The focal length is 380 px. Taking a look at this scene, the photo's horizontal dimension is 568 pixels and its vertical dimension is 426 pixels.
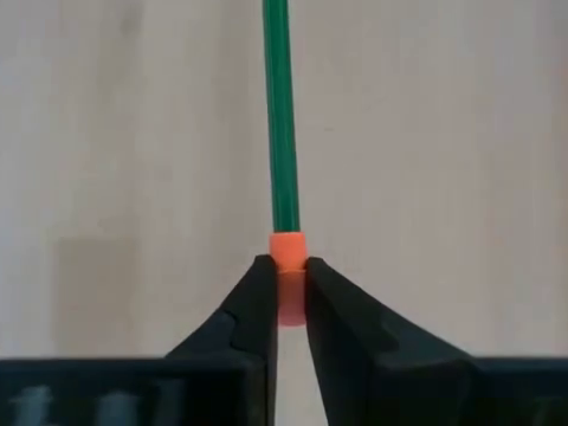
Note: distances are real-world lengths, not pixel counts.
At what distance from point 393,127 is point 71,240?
184mm

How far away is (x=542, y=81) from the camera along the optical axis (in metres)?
0.229

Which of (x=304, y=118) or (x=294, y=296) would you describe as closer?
(x=294, y=296)

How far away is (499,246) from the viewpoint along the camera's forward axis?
8.69 inches

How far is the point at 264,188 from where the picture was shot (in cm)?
20.6

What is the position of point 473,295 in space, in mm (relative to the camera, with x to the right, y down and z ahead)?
(102, 44, 217)

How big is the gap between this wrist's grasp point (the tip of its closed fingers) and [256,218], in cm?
9.8

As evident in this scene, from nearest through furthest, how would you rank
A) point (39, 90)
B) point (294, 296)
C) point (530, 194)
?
point (294, 296)
point (39, 90)
point (530, 194)

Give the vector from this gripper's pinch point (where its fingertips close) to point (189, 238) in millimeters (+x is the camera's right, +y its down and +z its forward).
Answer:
(-50, -4, 90)

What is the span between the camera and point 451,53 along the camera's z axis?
0.224 metres

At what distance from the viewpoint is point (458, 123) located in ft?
0.727

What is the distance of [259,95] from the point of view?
209 millimetres

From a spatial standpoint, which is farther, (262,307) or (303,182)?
(303,182)

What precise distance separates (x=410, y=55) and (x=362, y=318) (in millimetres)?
191

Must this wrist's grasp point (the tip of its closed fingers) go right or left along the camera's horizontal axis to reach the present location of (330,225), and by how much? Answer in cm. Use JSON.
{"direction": "right", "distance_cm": 2.4}

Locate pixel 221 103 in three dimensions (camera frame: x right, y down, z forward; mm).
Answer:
(-34, -59, 206)

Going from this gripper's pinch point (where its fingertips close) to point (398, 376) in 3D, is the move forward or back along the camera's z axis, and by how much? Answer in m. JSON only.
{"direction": "back", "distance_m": 0.057}

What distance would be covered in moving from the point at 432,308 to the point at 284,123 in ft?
0.498

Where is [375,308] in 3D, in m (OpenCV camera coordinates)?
(0.018, 0.019, 0.077)

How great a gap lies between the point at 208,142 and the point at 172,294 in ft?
0.271

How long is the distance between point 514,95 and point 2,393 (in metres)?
0.261

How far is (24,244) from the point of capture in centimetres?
18.9

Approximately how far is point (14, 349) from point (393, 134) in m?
0.231

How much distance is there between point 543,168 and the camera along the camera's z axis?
22.6 centimetres

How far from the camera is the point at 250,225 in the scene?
204 millimetres

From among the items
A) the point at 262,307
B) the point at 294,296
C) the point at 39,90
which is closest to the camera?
the point at 262,307

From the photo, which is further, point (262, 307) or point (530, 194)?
point (530, 194)
